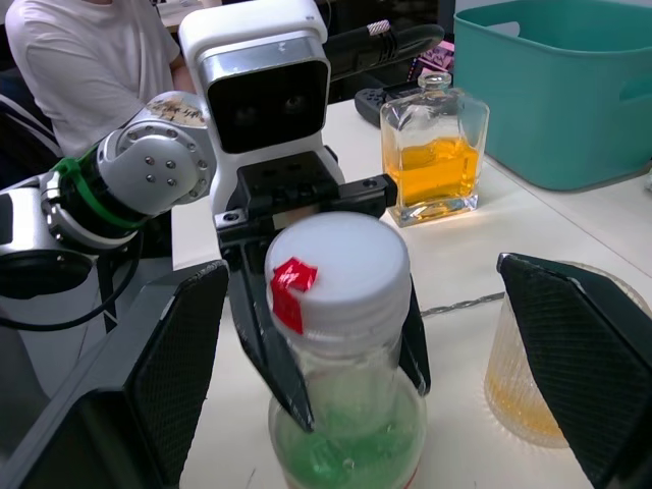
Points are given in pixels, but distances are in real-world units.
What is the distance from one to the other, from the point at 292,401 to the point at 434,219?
33.1 cm

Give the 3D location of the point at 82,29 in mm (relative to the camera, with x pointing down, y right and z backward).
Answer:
(-480, -555, -887)

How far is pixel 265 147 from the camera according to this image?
0.158m

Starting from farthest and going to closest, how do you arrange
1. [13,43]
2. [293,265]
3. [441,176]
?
[13,43] > [441,176] > [293,265]

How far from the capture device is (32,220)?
264 mm

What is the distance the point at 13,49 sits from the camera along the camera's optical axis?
0.843 metres

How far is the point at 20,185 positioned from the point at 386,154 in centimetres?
30.5

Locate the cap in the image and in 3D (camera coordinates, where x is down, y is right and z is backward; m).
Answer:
[338, 273], at (0.008, 0.003, -0.097)

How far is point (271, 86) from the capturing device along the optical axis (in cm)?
12.6

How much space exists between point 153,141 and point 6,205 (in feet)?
0.423

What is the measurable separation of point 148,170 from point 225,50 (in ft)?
0.453

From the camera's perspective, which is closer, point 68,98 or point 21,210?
point 21,210

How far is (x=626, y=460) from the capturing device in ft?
0.207

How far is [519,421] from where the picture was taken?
24.5 cm

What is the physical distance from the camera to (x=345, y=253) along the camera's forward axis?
102 mm

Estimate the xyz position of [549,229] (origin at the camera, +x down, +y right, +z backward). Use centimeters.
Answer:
(-1.2, 22.1, -39.7)

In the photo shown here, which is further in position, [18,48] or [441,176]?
[18,48]

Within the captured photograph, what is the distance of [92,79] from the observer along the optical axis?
0.882 m
